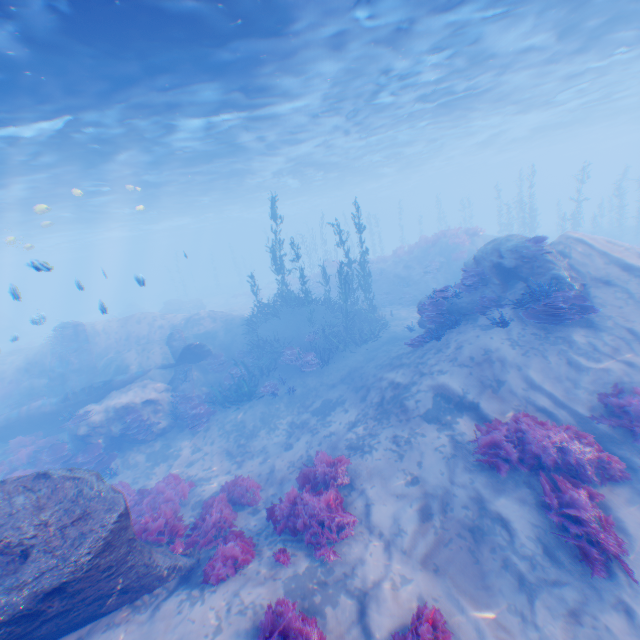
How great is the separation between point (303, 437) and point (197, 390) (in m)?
7.87

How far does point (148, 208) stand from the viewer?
121 ft

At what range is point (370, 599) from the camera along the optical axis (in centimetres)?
571

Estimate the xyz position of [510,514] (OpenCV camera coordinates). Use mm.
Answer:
(3779, 3858, 6348)

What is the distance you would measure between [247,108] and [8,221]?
93.3 ft

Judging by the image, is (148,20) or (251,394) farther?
(251,394)

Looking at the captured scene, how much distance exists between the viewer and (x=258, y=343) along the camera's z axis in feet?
60.4

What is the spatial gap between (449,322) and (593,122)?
46.4 metres

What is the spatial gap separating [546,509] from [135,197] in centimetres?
3548

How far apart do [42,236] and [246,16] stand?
152 ft

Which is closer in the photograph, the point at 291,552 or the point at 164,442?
the point at 291,552

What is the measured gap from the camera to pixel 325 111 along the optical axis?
18094mm

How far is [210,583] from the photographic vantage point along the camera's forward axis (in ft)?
21.0

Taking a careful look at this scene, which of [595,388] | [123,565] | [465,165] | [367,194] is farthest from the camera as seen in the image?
[367,194]

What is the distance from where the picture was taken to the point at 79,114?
514 inches

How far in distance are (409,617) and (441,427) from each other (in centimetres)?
426

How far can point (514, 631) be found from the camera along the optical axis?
5.04m

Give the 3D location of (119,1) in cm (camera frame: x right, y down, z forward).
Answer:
(-503, -799, 802)

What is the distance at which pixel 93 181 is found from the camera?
22391 millimetres

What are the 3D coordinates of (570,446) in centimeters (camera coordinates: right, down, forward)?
(533, 269, 680)

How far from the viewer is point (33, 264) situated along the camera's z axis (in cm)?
828

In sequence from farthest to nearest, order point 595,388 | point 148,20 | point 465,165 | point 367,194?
1. point 367,194
2. point 465,165
3. point 148,20
4. point 595,388

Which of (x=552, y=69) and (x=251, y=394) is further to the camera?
(x=552, y=69)
